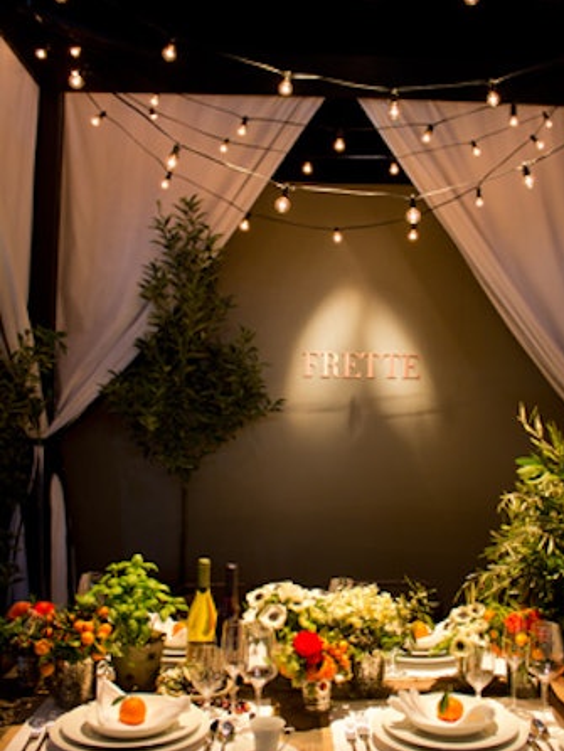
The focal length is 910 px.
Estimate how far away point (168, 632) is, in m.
3.057
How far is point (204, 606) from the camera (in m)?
2.934
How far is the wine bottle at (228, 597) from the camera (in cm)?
282.6
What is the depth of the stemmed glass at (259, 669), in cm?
237.8
